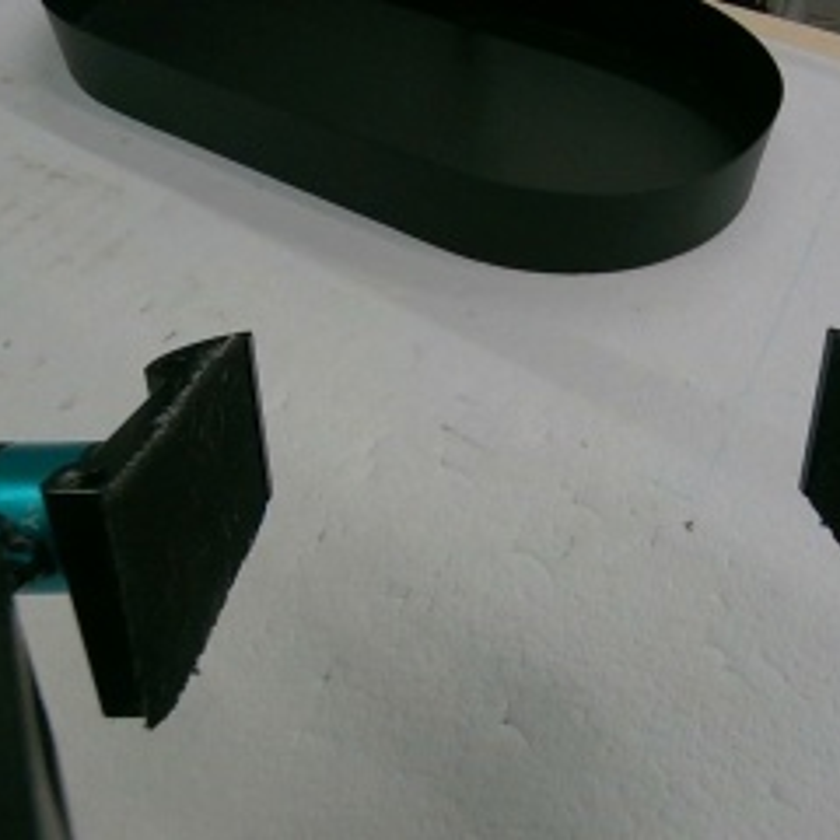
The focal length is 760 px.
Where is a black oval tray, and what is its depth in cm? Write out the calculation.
Position in the image: (540, 131)
Edge pixels: (176, 136), (764, 136)
Apparent size = 764 - 176 = 588 px
True size ≈ 21.0 cm
Depth = focal length * true size / apparent size = 760 * 21.0 / 588 = 27.1 cm
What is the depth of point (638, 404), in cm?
20.4
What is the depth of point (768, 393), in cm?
20.8
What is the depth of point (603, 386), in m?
0.207
